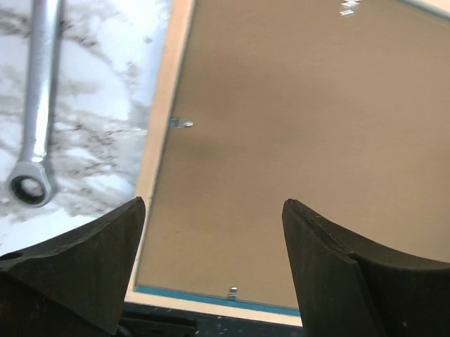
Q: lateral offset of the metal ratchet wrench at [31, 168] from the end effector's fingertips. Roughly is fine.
0.16 metres left, more or less.
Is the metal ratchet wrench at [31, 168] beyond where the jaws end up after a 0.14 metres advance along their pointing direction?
no
